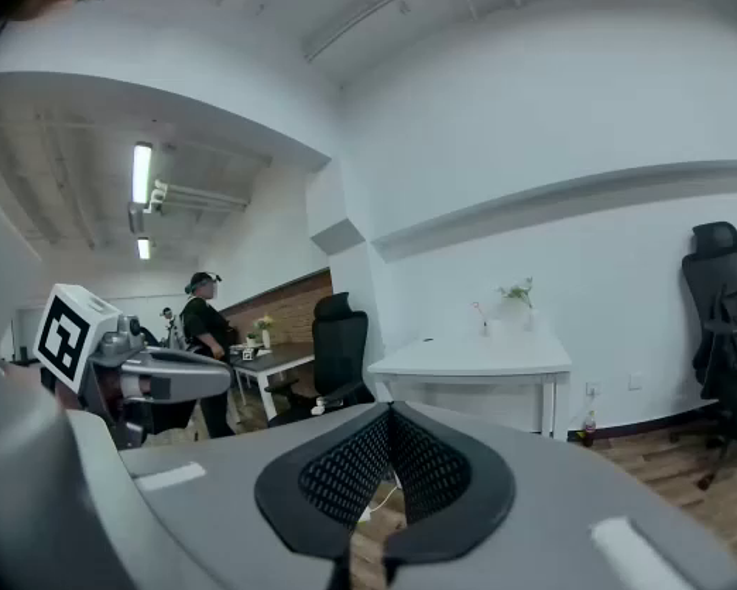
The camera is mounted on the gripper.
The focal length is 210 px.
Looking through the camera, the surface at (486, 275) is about 1.13 m away.
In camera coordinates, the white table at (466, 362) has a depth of 0.76 m.
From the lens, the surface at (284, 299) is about 2.50 m away.
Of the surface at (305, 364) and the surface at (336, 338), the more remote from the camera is the surface at (305, 364).
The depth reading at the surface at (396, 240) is 1.50 m.
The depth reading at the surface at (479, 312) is 1.16 m.
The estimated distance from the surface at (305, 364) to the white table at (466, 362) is 1.98 m.
